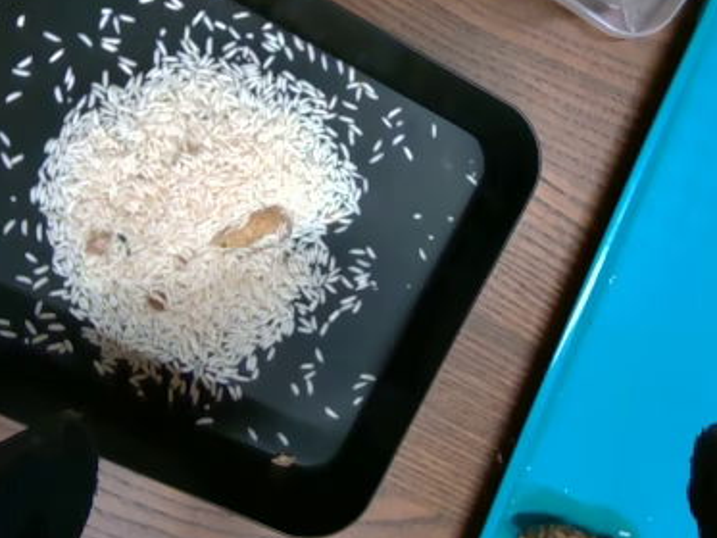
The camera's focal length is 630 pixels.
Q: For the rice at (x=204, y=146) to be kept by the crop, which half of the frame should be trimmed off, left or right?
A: right
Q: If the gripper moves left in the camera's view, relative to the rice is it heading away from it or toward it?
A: toward it
